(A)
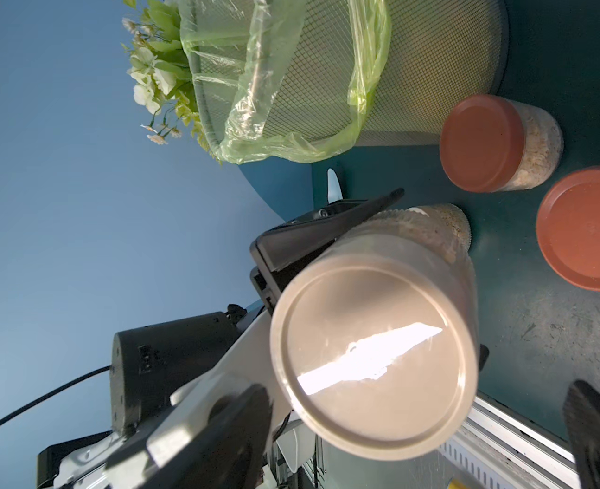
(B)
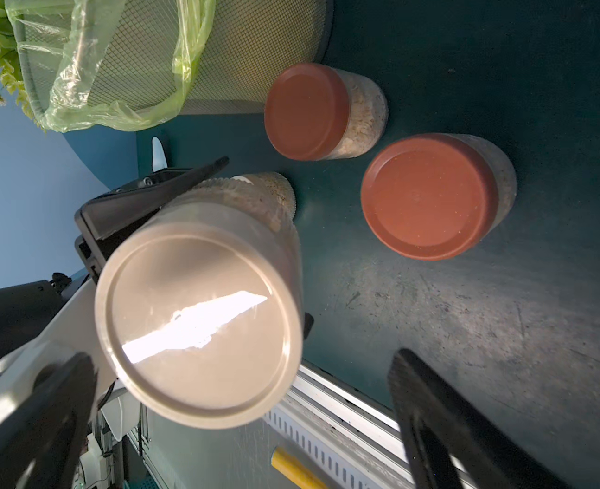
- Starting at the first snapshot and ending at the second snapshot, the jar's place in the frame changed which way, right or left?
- Left.
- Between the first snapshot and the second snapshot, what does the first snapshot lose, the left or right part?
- Right.
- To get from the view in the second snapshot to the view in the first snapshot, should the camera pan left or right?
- Left.
